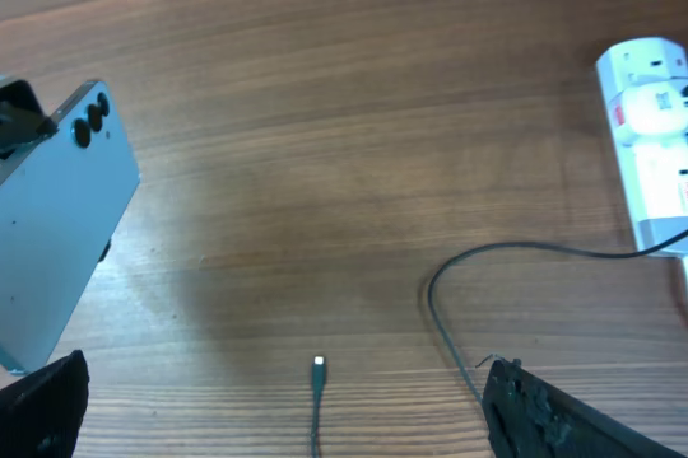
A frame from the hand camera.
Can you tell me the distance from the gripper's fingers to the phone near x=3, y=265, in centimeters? I estimate 12.3 cm.
